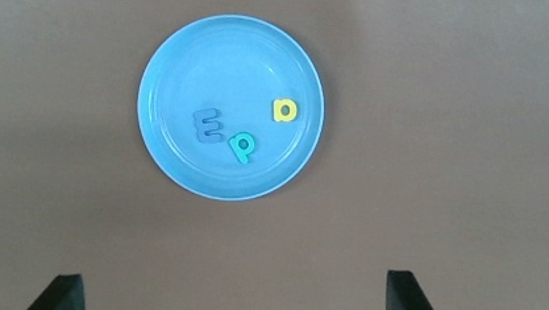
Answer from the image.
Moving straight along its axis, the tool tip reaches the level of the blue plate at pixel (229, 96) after 39.5 cm.
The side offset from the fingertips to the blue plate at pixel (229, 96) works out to 3.4 cm left.
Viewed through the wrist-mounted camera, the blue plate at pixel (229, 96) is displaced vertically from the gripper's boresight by 1.9 cm up.
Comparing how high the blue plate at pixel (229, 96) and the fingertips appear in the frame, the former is higher.
